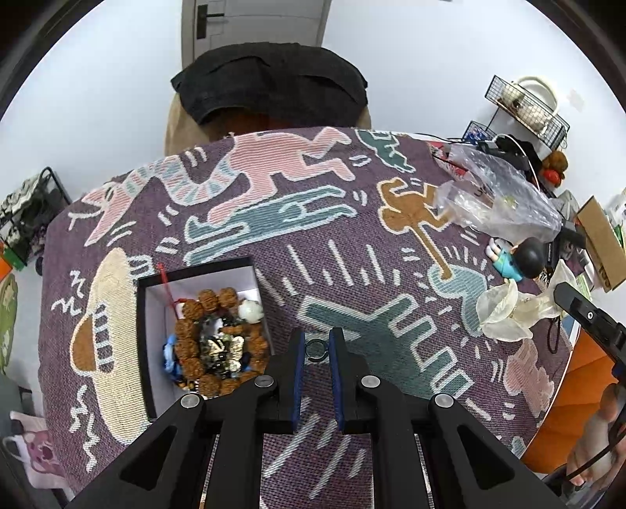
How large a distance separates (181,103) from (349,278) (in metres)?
0.486

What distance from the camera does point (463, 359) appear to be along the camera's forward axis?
228 mm

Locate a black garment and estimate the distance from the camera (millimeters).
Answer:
(270,82), 419 millimeters

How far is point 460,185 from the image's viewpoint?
13.95 inches

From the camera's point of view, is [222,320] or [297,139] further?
[297,139]

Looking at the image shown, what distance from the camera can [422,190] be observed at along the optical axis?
375mm

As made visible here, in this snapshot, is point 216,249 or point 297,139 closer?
point 216,249

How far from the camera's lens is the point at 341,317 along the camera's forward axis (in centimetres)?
23.6

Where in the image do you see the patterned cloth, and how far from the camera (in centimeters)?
(352, 243), 28.8 centimeters

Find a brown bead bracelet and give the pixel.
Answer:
(188,341)

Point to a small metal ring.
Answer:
(316,349)

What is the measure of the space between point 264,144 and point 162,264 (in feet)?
0.758

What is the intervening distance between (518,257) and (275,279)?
349mm

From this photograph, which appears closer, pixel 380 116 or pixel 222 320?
pixel 222 320

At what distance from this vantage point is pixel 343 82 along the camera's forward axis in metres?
0.448

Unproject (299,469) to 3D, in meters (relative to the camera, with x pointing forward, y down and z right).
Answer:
(0.155, 0.168, -0.014)

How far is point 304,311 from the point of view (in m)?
0.233

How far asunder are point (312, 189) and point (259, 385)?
297 mm

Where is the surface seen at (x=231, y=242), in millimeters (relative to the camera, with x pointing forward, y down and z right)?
(261, -34, -95)

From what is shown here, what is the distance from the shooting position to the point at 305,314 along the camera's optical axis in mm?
232

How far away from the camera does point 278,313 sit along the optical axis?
228 millimetres
